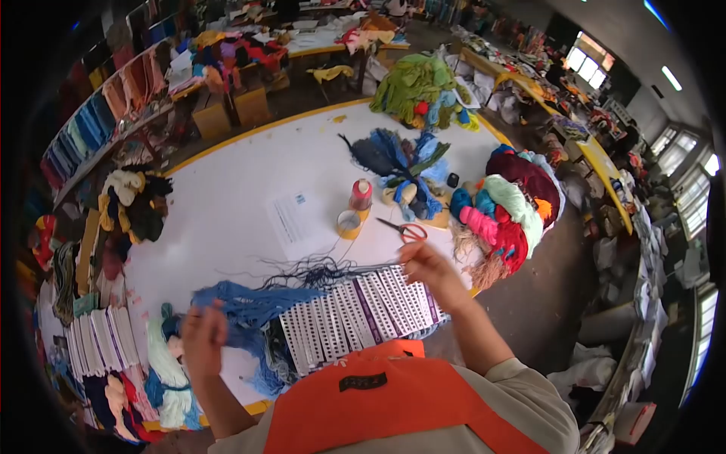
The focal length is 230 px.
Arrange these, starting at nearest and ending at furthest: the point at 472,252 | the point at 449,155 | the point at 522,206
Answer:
the point at 522,206, the point at 472,252, the point at 449,155

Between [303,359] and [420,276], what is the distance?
0.438 m

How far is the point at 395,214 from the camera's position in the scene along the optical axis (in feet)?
3.043

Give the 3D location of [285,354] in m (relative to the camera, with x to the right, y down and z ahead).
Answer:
(-0.251, 0.367, 0.580)

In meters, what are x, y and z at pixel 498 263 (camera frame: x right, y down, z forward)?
(0.527, 0.140, 0.853)

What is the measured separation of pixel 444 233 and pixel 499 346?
63.5 cm

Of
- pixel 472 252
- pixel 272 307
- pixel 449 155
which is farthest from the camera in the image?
pixel 449 155

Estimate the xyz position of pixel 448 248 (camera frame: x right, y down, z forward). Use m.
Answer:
(0.312, 0.078, 0.901)

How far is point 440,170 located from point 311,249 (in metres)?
0.701

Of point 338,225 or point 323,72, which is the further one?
point 323,72

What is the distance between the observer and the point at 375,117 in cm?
121.3

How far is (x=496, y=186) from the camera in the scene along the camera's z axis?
0.847 meters

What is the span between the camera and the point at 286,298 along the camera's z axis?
2.344 feet

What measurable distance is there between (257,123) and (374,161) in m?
1.844

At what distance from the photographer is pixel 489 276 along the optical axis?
33.07 inches

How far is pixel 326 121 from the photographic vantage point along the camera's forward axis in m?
1.148

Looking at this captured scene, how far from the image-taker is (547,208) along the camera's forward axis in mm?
852

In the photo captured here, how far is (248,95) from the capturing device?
5.615 feet

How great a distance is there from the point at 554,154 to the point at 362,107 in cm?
240.1

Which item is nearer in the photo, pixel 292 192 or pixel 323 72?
pixel 292 192

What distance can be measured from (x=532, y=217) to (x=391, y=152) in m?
0.690

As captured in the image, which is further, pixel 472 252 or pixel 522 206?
pixel 472 252

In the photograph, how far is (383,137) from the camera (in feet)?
3.634
